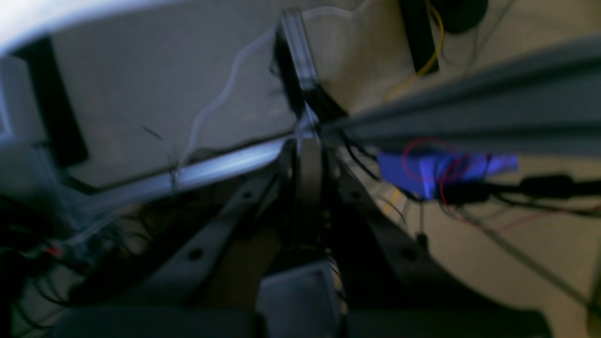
**Question:** Camera distance of the point at [74, 111]? Round it.
**Answer:** 35 centimeters

**Question:** How far from the camera would you say the point at [228, 115] is? Round it.
**Answer:** 38 centimeters

**Question:** What is the Euclidean distance between the point at [228, 115] and the point at [472, 256]? Round it.
**Answer:** 49 centimeters

**Question:** is the camera less than 30 centimeters away from the point at [520, 273]
**Answer:** No

